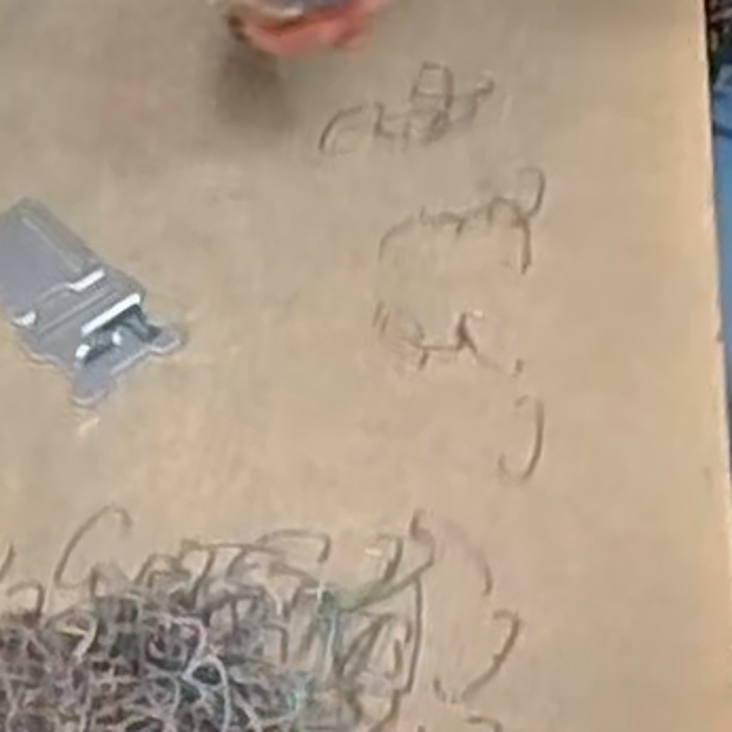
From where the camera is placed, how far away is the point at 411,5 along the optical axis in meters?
0.692

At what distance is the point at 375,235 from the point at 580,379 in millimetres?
101

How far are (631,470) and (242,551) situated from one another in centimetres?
14.6

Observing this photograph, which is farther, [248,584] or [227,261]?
[227,261]

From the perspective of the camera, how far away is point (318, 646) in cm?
50.5

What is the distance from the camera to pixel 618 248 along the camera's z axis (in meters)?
0.625

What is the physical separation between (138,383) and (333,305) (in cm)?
8.4

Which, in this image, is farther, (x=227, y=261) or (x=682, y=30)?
(x=682, y=30)

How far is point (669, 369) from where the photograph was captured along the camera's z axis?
58.8 cm

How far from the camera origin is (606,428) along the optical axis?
0.571m

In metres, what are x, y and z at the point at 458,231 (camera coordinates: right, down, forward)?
(0.037, -0.055, 0.621)

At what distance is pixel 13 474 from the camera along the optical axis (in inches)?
21.02

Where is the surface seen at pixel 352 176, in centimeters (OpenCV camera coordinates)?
(-0.6, -7.9, 62.8)

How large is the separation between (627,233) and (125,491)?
0.781ft

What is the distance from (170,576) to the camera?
1.684 feet

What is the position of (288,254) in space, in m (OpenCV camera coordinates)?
(-0.031, -0.045, 0.602)

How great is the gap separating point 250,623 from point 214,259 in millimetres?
160

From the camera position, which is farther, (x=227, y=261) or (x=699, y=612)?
(x=227, y=261)

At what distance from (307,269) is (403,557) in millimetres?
129

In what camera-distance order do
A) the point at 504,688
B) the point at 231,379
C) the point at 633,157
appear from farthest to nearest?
the point at 633,157
the point at 231,379
the point at 504,688

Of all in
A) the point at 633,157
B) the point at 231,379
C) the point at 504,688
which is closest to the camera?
the point at 504,688

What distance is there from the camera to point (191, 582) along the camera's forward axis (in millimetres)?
513

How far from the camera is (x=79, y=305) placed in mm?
575
